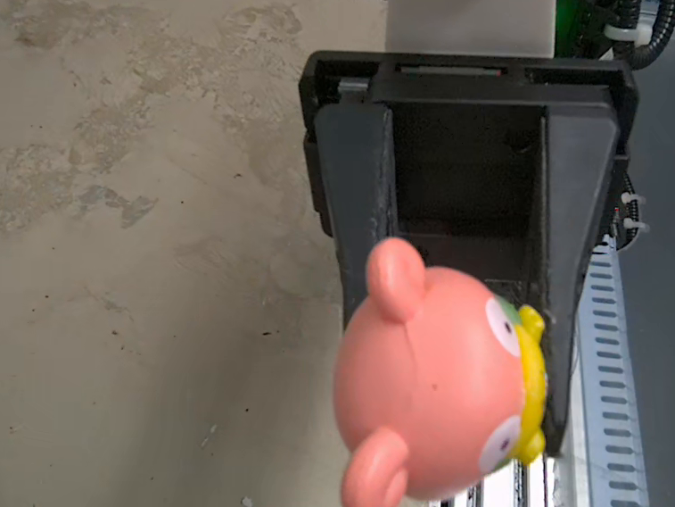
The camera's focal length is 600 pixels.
Q1. distance camera the pink-and-green toy seen at <439, 384>
A rough figure will do.
A1. 10 cm

Q2. Does the camera see the point at <35, 413> from a shorter distance than the point at <563, 225>?
A2. no

Q3. How far is the point at <563, 225> located from the pink-and-green toy seen at <439, 384>? A rough figure will do.
A3. 6 cm

Q4. What's the 3D distance the point at <153, 224> to the point at <41, 498>? A rough figure will do.
A4. 19 cm

Q5. What's the depth to the point at <569, 207>? A rough figure will do.
A5. 14 cm

